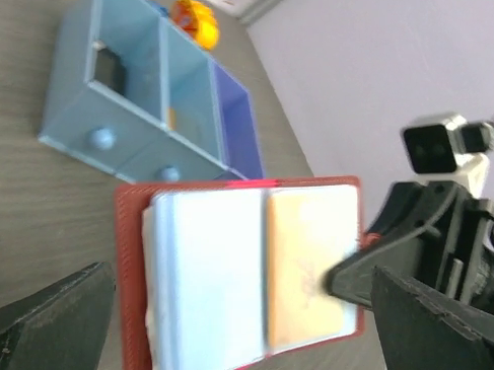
(1) How far is it, along the gripper's heading, from the fingertips to the card at (311, 267)?
Solution: 6.1 centimetres
(2) Does reaching the wallet at (210, 281) mean moving the hand left or right?
Solution: left
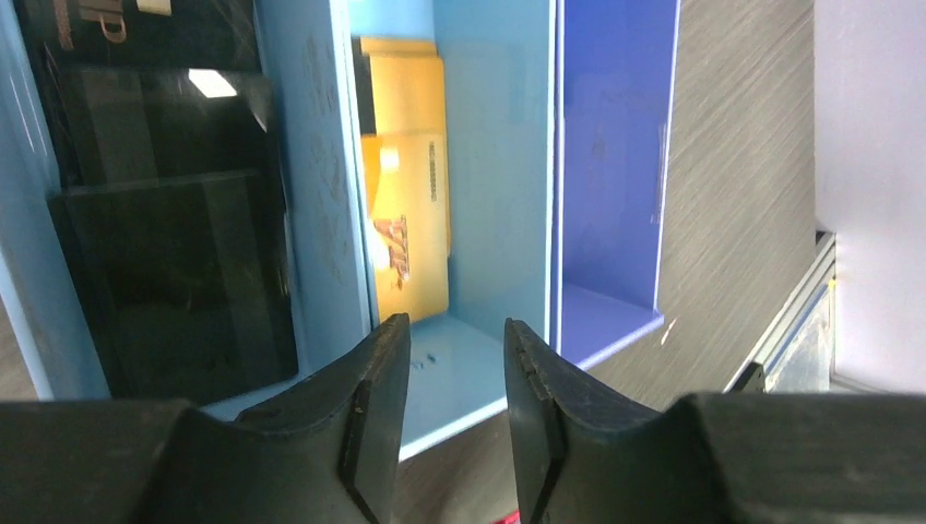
(3) How far is it, along the gripper's heading, from the fingertips to the orange-gold credit card at (410, 209)?
Solution: 7.0 centimetres
(4) Does reaching the orange-gold credit card at (410, 209) mean moving the hand left or right?
Solution: left
